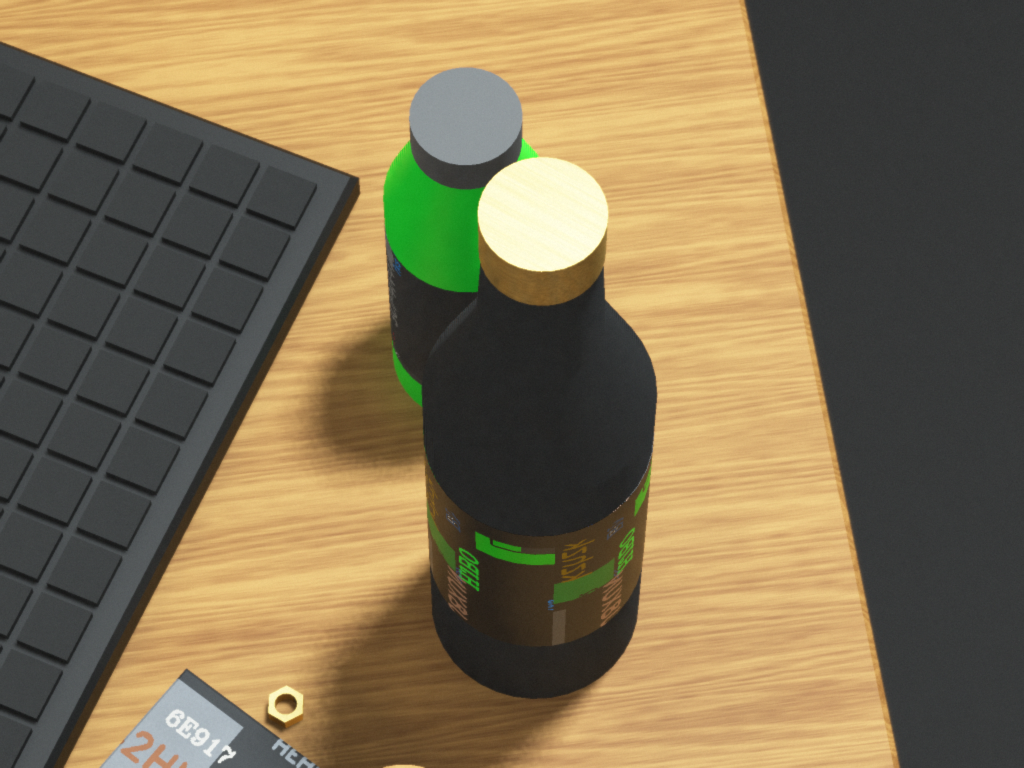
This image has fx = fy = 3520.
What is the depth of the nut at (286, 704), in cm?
103.0
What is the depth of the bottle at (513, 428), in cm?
88.4
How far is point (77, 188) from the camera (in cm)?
105.9
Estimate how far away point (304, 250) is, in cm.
105.4
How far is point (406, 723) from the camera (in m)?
1.002
